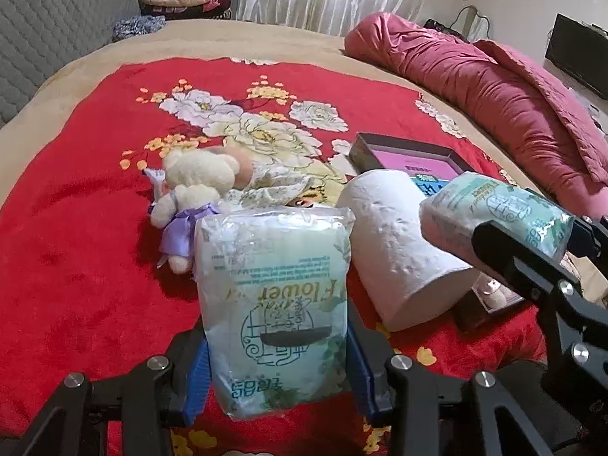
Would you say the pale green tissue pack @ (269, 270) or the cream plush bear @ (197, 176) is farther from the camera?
The cream plush bear

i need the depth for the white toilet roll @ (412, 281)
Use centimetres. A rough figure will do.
19cm

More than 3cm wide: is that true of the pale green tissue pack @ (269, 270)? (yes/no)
Yes

